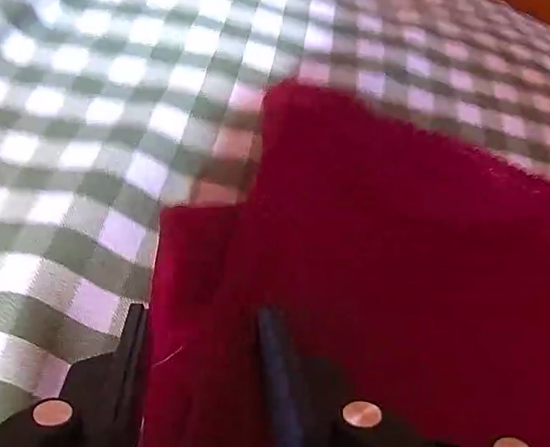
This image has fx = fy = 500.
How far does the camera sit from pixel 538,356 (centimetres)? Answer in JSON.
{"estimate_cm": 14.8}
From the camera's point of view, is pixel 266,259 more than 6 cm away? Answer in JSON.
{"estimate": true}
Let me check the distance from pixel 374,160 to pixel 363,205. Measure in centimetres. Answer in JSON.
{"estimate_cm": 2.2}
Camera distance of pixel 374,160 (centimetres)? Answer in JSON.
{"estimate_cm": 17.7}
